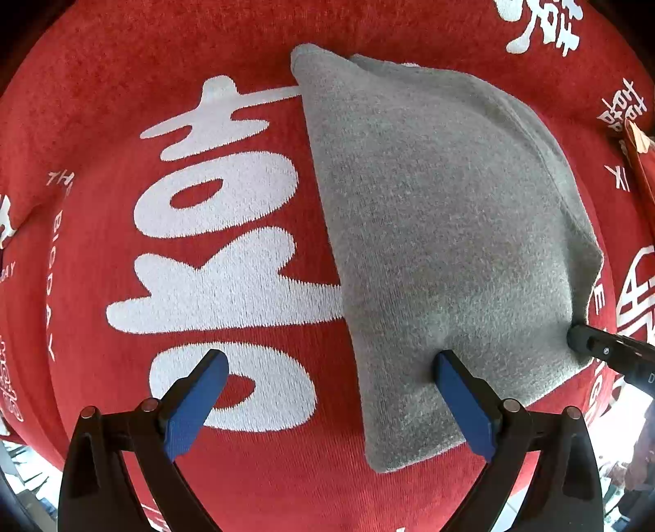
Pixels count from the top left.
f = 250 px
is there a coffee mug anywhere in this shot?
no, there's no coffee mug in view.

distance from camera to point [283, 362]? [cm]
It's about 15.1 cm away.

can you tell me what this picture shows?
a gray piece of fabric lies on red material covered in white lettering, with black gripper jaws with blue pads reaching in from the bottom and right.

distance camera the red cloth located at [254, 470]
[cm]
That's 13.7 cm.

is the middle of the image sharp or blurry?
it's pretty sharp, with the fabric texture showing clearly.

